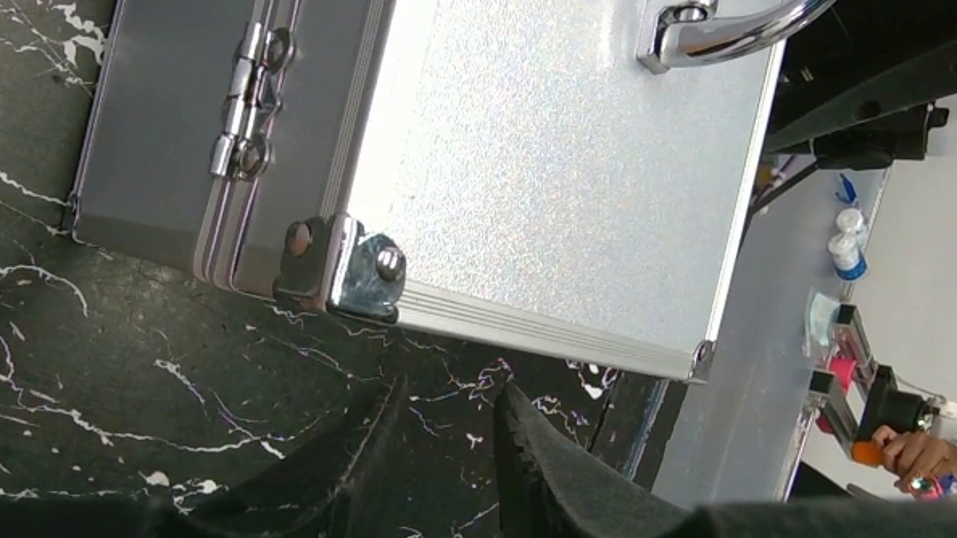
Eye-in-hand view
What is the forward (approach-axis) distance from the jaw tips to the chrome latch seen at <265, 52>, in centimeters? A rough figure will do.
about 4 centimeters
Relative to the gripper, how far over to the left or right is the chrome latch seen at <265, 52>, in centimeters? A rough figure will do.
4 centimeters to the left
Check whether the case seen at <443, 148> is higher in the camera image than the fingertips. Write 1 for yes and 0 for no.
1
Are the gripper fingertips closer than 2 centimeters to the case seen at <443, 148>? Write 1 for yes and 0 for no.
0
